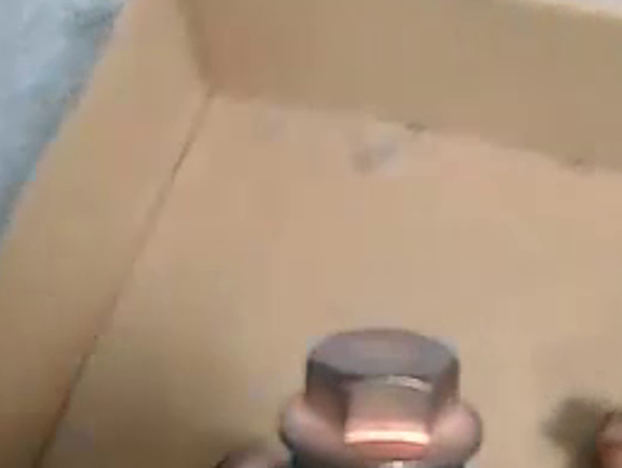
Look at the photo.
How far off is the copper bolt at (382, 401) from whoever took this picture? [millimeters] 109 mm
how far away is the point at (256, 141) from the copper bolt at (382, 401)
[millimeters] 179 mm
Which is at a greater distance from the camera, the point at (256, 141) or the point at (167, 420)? The point at (256, 141)
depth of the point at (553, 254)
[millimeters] 254 mm
